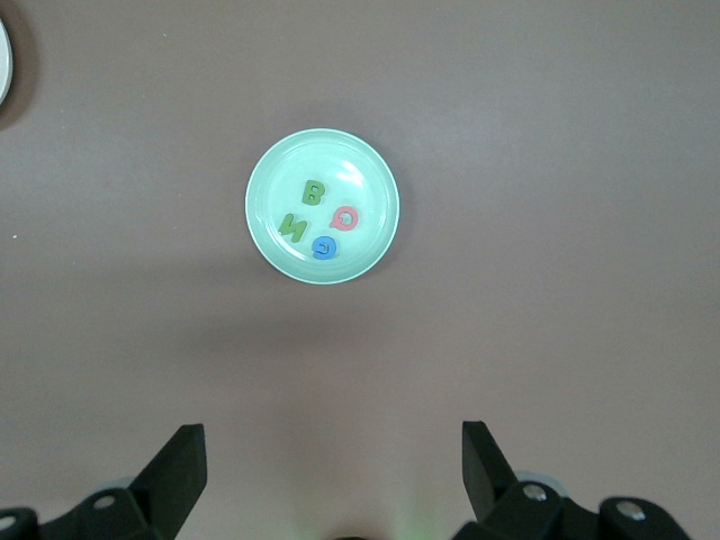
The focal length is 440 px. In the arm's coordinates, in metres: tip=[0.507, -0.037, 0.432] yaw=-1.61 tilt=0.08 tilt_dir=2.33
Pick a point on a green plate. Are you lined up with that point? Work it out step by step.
Green plate: at (321, 197)
Going straight down, the gripper lands at: (368, 263)
Gap right in the picture ~ -0.062 m
Gap up in the picture ~ 0.086 m
Picture right, in the arm's axes = (cos(yaw), sin(yaw)) = (cos(-1.61), sin(-1.61)) = (-0.039, -0.999)
Picture up, in the arm's axes = (-sin(yaw), cos(yaw)) = (0.999, -0.039)
Move = gap right * picture right + gap up * picture up = -0.062 * (-0.039, -0.999) + 0.086 * (0.999, -0.039) = (0.088, 0.059) m
Target = tip + move = (0.507, -0.037) + (0.088, 0.059) = (0.595, 0.022) m
Distance to move = sqrt(0.088**2 + 0.059**2) = 0.106 m
Lined up (within 0.02 m)? 0.106 >= 0.02, so no
